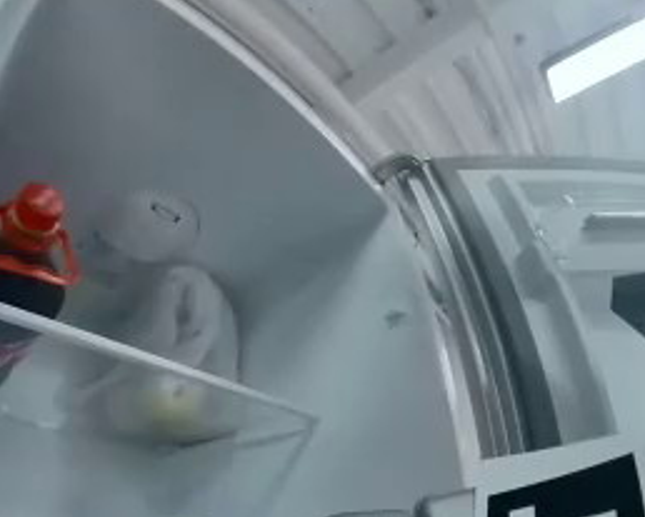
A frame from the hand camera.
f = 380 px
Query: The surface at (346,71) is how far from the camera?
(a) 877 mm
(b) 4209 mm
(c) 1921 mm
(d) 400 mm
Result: (c) 1921 mm
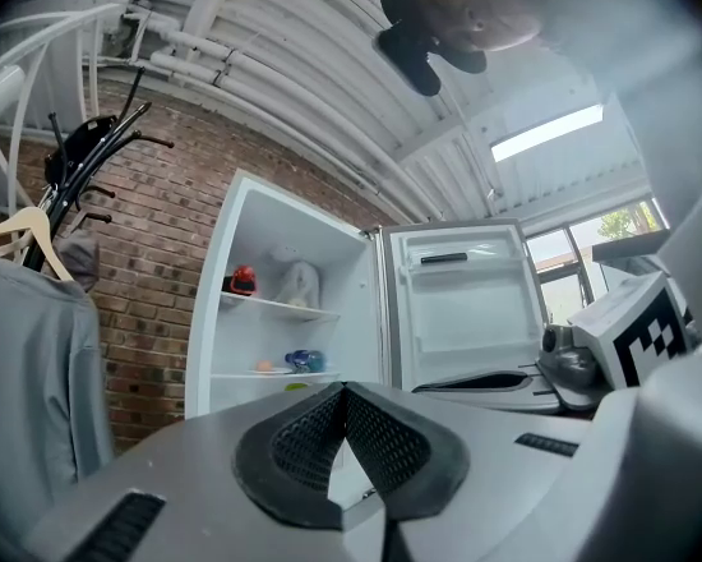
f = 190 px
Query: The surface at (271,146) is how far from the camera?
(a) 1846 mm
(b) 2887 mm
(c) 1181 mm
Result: (c) 1181 mm
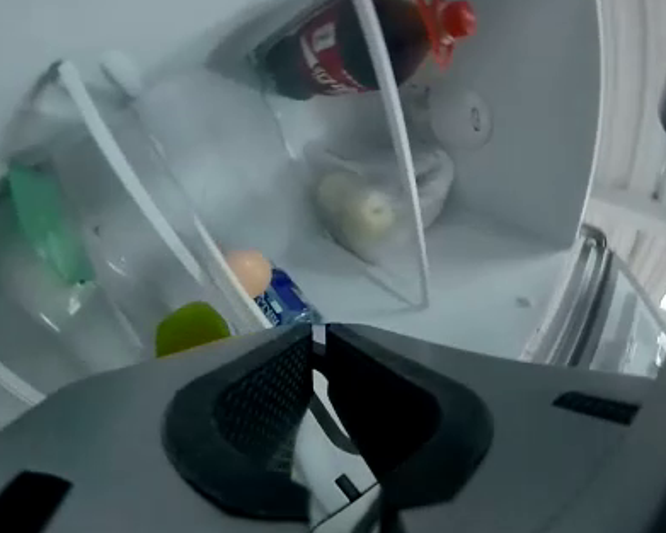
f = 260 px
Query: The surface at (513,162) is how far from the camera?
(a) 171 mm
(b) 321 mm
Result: (b) 321 mm
